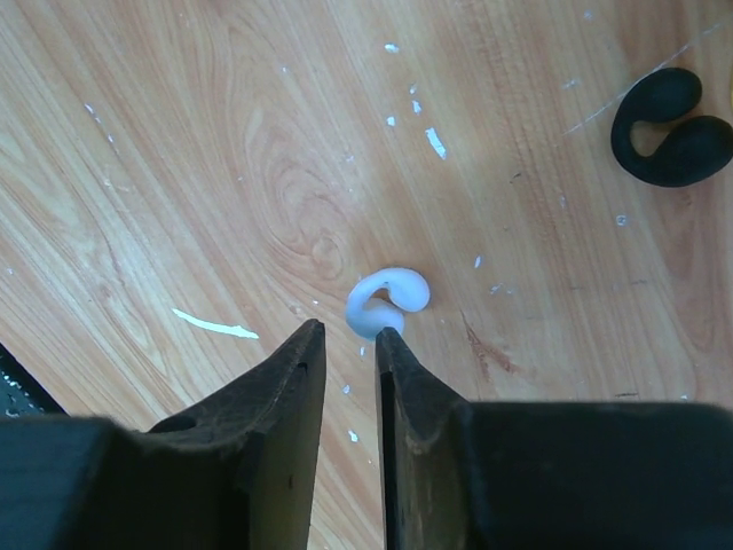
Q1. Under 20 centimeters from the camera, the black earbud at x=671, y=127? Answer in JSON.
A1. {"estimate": true}

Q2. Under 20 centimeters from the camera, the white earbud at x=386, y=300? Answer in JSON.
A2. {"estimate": true}

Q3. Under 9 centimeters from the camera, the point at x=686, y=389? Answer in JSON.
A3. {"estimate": false}

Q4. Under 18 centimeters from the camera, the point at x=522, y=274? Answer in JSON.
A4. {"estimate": true}

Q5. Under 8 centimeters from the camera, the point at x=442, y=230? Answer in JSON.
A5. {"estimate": false}

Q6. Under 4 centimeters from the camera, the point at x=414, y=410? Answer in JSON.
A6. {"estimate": false}

